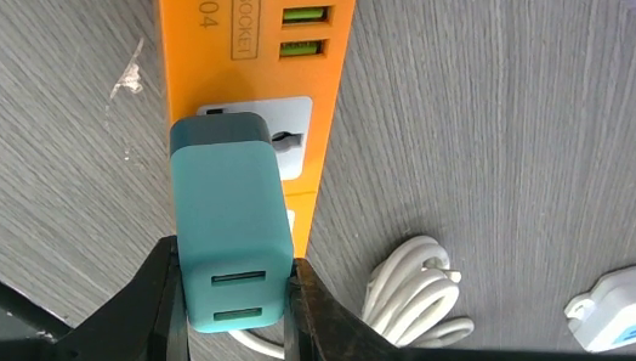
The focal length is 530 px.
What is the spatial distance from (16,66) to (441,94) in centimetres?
15.3

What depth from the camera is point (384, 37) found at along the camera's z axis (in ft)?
0.607

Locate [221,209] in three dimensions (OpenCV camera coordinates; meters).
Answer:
(-0.022, 0.007, 0.116)

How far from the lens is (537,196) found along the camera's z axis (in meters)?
0.293

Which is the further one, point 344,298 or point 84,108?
point 344,298

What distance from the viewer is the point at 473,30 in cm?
19.7

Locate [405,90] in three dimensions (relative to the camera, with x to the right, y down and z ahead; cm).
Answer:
(3.3, -3.4, 20.7)

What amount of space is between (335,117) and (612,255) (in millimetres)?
271

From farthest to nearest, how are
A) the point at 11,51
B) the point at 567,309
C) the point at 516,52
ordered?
1. the point at 567,309
2. the point at 516,52
3. the point at 11,51

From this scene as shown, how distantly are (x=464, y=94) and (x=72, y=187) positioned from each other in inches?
6.17

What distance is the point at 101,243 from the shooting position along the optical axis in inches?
8.39

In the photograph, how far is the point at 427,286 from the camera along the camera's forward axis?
253 millimetres

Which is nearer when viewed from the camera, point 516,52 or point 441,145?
point 516,52

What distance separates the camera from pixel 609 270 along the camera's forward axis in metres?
0.398

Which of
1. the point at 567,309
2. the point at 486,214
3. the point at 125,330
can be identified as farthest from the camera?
the point at 567,309

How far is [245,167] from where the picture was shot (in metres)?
0.122

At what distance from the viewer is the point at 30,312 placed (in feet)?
0.764

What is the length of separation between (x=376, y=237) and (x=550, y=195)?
0.098 m

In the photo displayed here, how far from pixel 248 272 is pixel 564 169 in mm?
219

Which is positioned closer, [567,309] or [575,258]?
[575,258]

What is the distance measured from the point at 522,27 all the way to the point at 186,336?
0.173 meters

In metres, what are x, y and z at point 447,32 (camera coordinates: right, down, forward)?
(0.044, -0.052, 0.192)

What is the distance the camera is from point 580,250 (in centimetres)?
36.1
